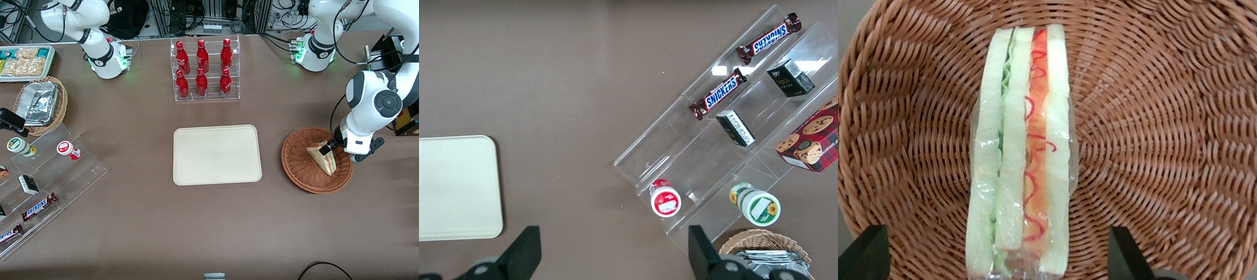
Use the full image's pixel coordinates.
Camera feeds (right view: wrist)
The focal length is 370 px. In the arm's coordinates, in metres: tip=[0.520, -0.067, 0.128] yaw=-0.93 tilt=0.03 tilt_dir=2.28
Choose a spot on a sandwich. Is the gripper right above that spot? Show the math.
Sandwich: pixel (1019, 166)
Spot straight below the gripper: (1002, 228)
Gap right in the image: about 0.007 m
Gap up in the image: about 0.023 m
Image right, in the arm's axes = (cos(yaw), sin(yaw)) = (cos(-0.93), sin(-0.93)) = (0.598, -0.802)
Image up, in the arm's axes = (-sin(yaw), cos(yaw)) = (0.802, 0.598)
Move = gap right * image right + gap up * image up = 0.007 * (0.598, -0.802) + 0.023 * (0.802, 0.598) = (0.023, 0.008) m
Target = tip + move = (0.520, -0.067) + (0.023, 0.008) = (0.543, -0.059) m
Distance to move = sqrt(0.023^2 + 0.008^2) = 0.024 m
Lined up (within 0.02 m)? 0.024 >= 0.02, so no
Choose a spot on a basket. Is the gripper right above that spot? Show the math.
Basket: pixel (1180, 118)
Spot straight below the gripper: (1002, 228)
Gap right in the image: about 0.119 m
Gap up in the image: about 0.029 m
Image right, in the arm's axes = (cos(yaw), sin(yaw)) = (cos(-0.93), sin(-0.93)) = (0.598, -0.802)
Image up, in the arm's axes = (-sin(yaw), cos(yaw)) = (0.802, 0.598)
Move = gap right * image right + gap up * image up = 0.119 * (0.598, -0.802) + 0.029 * (0.802, 0.598) = (0.094, -0.078) m
Target = tip + move = (0.520, -0.067) + (0.094, -0.078) = (0.614, -0.145) m
Distance to move = sqrt(0.094^2 + (-0.078)^2) = 0.122 m
Lined up (within 0.02 m)? 0.122 >= 0.02, so no
